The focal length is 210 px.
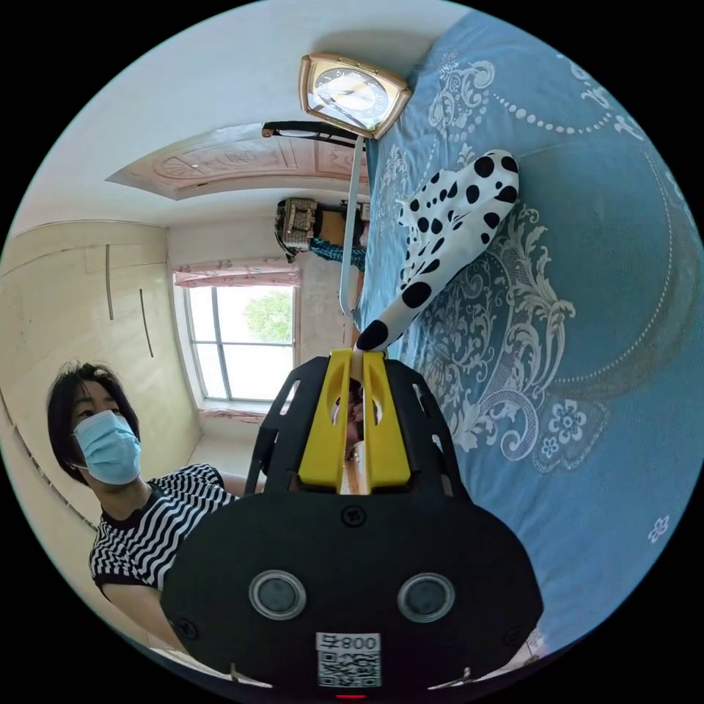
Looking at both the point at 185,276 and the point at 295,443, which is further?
the point at 185,276

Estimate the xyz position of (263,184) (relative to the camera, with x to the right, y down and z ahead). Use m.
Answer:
(-0.883, -1.667, 1.438)

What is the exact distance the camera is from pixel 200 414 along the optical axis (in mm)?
3617

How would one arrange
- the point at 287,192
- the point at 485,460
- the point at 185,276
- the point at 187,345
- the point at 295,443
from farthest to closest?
the point at 187,345 → the point at 185,276 → the point at 287,192 → the point at 485,460 → the point at 295,443

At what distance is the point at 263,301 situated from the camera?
125.33 inches

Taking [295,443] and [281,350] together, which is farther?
[281,350]

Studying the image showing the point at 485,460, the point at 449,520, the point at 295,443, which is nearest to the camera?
the point at 449,520

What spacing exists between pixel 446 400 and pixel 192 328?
14.590ft

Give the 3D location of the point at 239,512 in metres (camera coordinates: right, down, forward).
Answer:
(-0.032, 0.042, 0.042)

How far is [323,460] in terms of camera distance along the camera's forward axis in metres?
0.065

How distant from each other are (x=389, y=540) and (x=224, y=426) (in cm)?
488.7

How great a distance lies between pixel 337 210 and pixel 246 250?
149.2 centimetres

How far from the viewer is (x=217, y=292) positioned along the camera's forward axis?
3.014m

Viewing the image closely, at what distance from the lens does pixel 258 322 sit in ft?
11.007

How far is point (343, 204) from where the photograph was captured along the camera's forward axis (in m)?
1.928

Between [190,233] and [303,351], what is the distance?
281.1cm

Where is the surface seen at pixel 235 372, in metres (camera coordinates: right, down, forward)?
(-2.457, 0.294, 3.772)

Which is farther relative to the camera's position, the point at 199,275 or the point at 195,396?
the point at 195,396

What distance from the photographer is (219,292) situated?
9.919 feet

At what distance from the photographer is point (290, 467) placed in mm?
61

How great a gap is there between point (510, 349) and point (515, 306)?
0.049 meters

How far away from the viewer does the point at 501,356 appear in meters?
0.210

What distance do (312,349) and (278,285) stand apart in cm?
122.4
